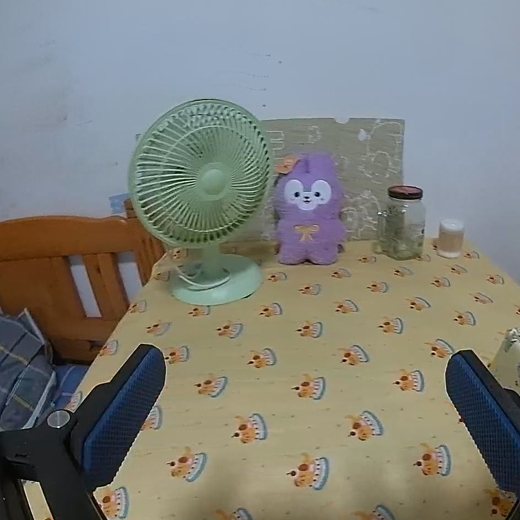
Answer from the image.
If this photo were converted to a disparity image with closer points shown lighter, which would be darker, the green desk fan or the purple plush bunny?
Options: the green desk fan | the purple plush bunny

the purple plush bunny

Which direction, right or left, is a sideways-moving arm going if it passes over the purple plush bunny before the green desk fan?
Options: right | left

left

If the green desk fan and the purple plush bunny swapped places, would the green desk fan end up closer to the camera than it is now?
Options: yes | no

no

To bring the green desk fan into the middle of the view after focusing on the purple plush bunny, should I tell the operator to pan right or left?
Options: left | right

left

